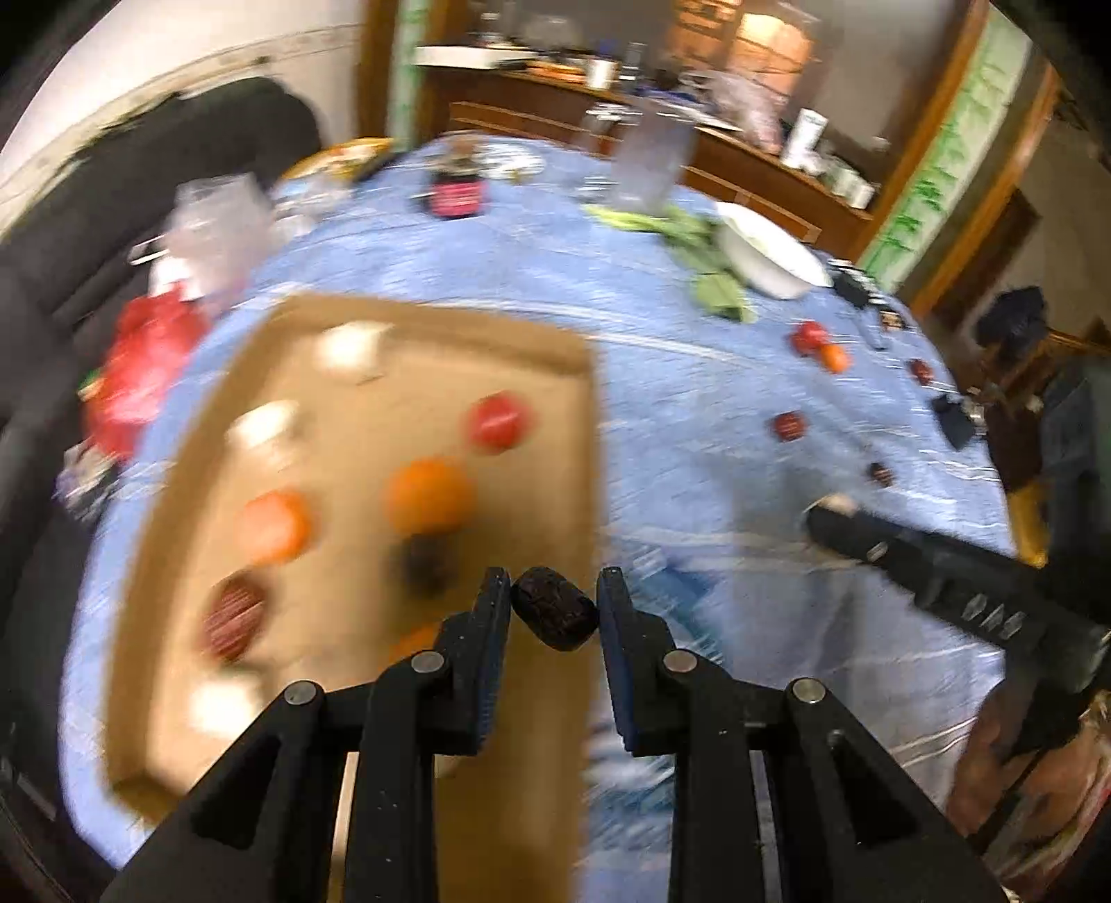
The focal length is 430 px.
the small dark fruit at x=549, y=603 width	18 millimetres
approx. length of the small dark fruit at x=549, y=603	26 millimetres
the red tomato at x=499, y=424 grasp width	32 millimetres
